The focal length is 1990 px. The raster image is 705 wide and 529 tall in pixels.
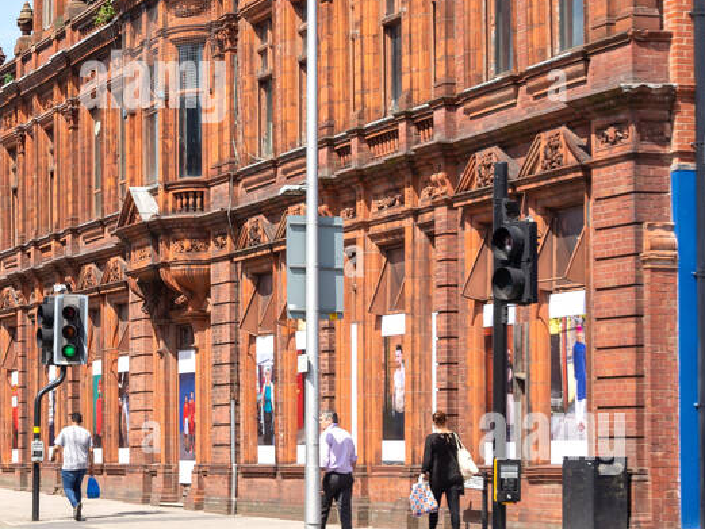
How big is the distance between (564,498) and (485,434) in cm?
414

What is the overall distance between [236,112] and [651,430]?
51.5 ft

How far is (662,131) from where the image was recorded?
25.4 meters

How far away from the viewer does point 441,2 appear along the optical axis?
1199 inches

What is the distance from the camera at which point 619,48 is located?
25.6 m

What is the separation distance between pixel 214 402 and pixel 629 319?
15198 mm

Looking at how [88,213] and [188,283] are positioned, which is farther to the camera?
[88,213]

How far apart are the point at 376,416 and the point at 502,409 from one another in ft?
51.9

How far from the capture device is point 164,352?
4208cm

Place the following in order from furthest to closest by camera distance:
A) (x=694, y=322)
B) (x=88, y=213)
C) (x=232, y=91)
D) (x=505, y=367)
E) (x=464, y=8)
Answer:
(x=88, y=213), (x=232, y=91), (x=464, y=8), (x=694, y=322), (x=505, y=367)

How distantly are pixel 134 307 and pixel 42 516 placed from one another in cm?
743

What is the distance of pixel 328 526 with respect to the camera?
32.9 m

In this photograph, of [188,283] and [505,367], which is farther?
[188,283]

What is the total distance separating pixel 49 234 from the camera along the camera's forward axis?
165 ft

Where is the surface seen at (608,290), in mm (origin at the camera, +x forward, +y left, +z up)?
(25619, -3213, -314)

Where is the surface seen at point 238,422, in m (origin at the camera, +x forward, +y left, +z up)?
(38.18, 2.18, -3.03)

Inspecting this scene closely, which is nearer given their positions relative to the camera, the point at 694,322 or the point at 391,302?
the point at 694,322

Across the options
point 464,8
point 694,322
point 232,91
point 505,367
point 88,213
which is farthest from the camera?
point 88,213

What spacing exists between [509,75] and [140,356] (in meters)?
16.7

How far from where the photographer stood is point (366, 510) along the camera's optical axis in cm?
3259

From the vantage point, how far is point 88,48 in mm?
46489

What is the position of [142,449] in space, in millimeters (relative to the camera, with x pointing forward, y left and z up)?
(42562, 4483, -3972)

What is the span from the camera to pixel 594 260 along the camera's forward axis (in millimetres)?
25915
